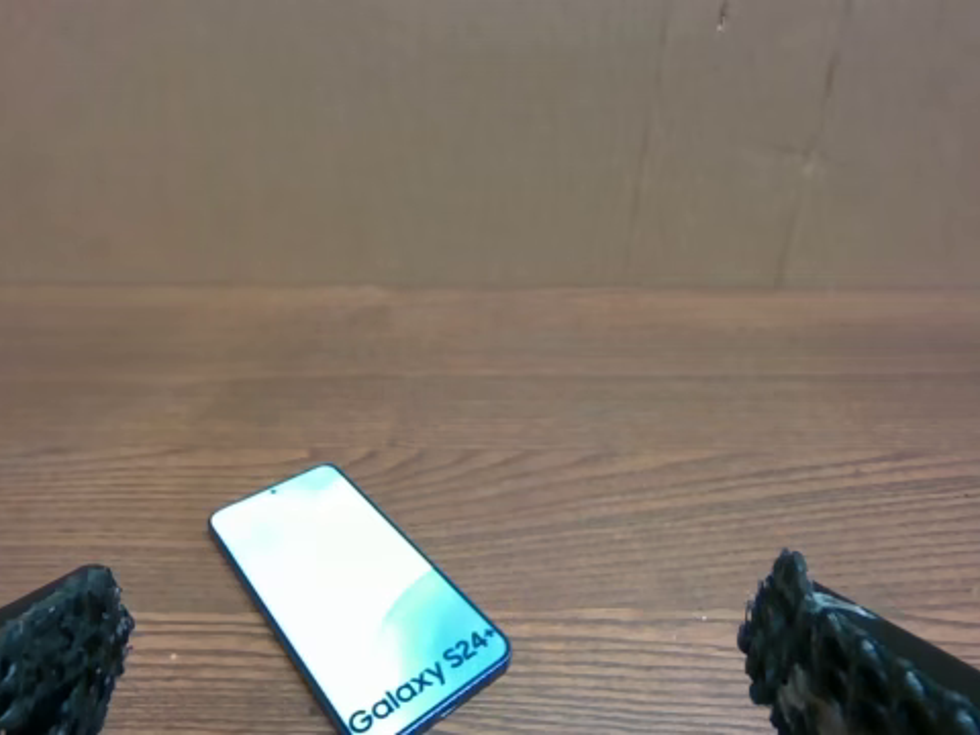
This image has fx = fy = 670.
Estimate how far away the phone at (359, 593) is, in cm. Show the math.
Physical span: about 7.3 cm
Edge pixels: (283, 646), (422, 551)
Apparent span = sqrt((422 - 283)^2 + (646 - 551)^2) = 168 px
Depth = focal length * physical span / apparent span = 670 * 7.3 / 168 = 29.1 cm
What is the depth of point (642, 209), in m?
0.59
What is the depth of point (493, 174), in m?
0.57
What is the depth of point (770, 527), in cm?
34.5
